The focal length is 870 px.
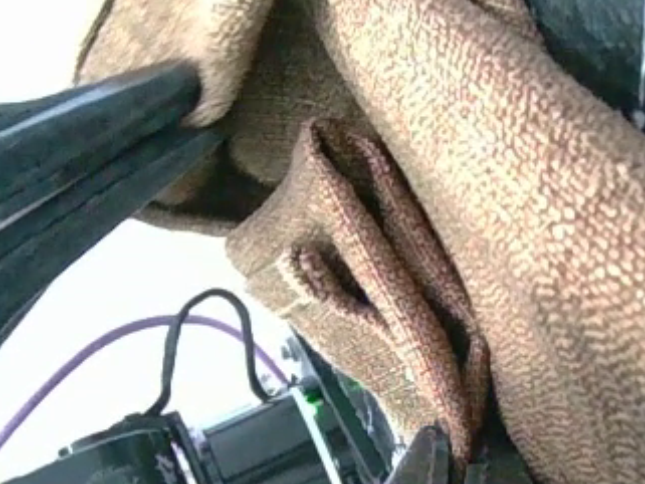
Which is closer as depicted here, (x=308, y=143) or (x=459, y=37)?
(x=459, y=37)

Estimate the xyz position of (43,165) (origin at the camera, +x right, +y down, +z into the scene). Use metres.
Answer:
(-0.035, -0.009, 0.125)

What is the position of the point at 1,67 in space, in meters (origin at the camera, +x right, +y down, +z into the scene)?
(-0.185, -0.101, 0.583)

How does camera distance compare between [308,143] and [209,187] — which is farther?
[209,187]

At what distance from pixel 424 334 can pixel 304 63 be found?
0.141 ft

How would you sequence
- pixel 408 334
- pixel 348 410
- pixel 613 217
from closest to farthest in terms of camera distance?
pixel 613 217 → pixel 408 334 → pixel 348 410

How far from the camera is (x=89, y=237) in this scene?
0.130 metres

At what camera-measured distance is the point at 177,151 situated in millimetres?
138

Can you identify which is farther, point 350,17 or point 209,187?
point 209,187

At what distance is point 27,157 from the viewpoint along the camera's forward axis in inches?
4.87

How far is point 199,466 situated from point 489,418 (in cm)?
30.8

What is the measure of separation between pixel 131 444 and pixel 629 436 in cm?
35.0

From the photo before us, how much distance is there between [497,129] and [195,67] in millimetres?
69

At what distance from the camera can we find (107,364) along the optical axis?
2.374 feet

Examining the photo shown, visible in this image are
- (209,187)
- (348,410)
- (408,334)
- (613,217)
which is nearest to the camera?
(613,217)

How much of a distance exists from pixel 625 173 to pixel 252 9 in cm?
6.7

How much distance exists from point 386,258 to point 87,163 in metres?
0.042

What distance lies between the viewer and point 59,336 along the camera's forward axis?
0.693 metres

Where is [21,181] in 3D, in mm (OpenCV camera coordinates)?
(-37, -7, 123)

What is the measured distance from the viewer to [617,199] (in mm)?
67

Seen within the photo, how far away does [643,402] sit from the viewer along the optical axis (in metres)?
0.065

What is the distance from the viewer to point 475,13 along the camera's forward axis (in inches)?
3.57

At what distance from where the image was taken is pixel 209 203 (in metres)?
0.160
